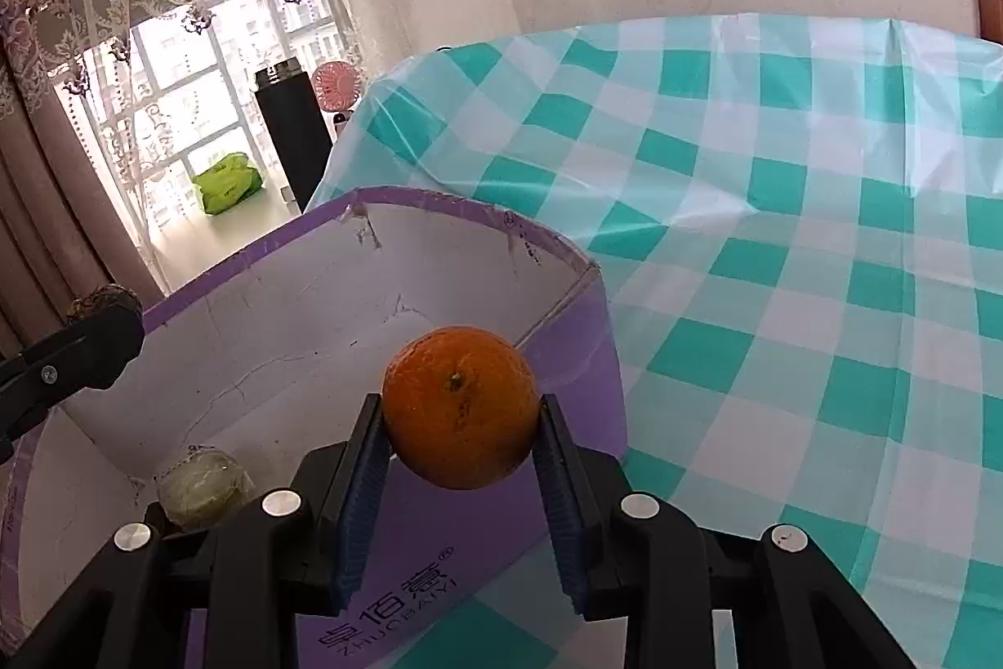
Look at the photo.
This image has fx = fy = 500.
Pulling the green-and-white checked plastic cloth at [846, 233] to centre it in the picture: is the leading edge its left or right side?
Left
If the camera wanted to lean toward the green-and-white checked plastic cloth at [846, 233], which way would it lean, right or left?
Right
